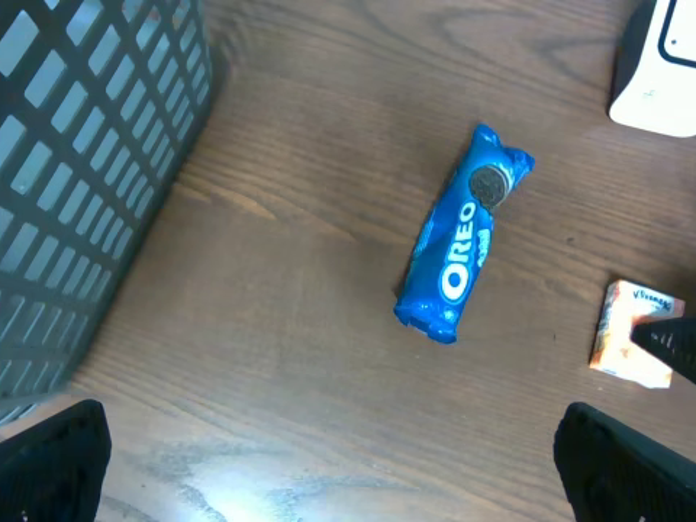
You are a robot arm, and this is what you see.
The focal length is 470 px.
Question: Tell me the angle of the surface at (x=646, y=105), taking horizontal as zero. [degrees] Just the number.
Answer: 86

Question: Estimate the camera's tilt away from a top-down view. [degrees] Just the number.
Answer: 16

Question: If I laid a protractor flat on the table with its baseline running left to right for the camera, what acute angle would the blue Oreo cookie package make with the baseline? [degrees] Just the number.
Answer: 63

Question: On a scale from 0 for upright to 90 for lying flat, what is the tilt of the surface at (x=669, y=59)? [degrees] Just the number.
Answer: 73

